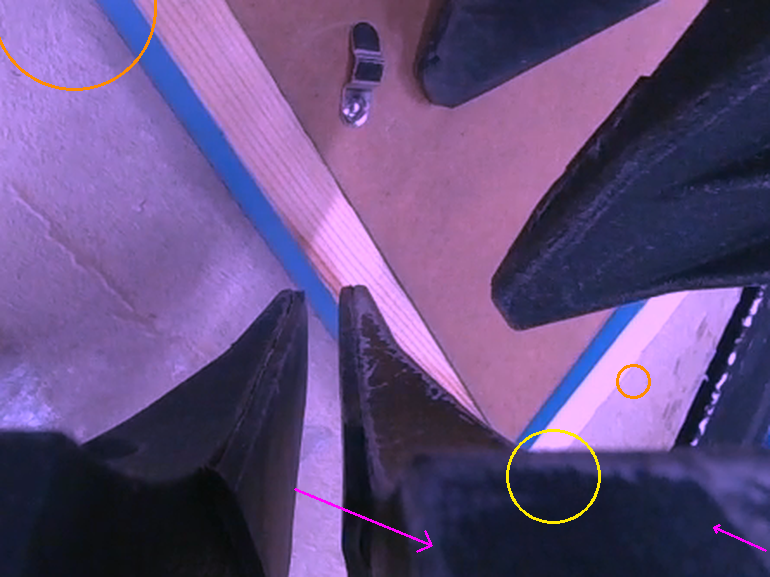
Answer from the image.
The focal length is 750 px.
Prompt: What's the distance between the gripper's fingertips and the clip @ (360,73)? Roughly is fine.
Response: about 5cm

